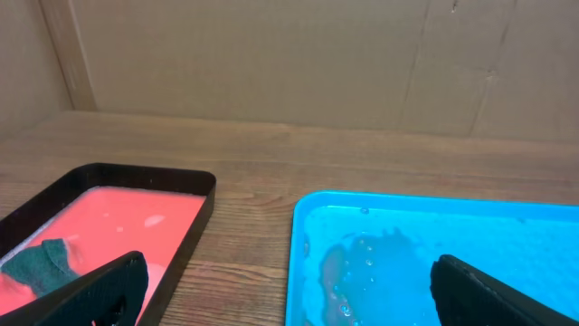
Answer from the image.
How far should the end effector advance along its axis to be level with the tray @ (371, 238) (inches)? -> 7.6in
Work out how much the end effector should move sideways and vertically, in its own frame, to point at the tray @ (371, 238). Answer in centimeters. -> right 9.3cm; down 15.2cm
